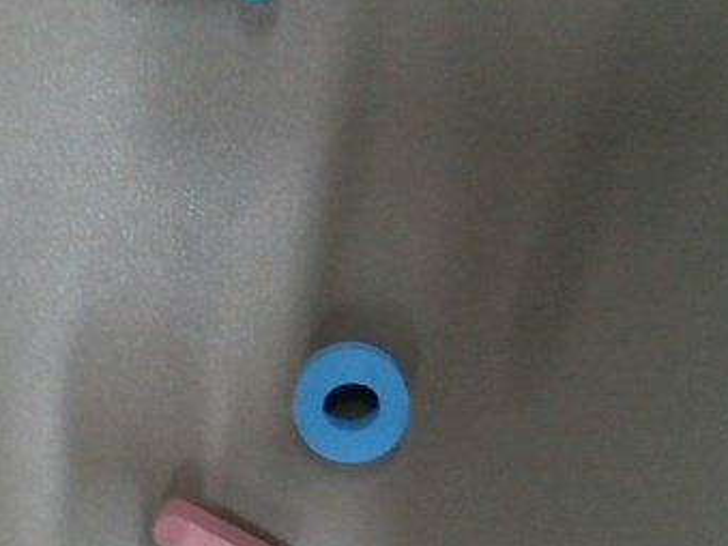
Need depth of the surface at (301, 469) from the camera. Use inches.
7.2 inches
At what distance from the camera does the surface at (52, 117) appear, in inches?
6.7 inches
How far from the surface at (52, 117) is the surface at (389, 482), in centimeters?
10.6 centimeters
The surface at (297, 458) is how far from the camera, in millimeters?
182 millimeters
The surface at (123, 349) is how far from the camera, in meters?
0.177 meters
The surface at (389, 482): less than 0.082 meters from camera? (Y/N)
N
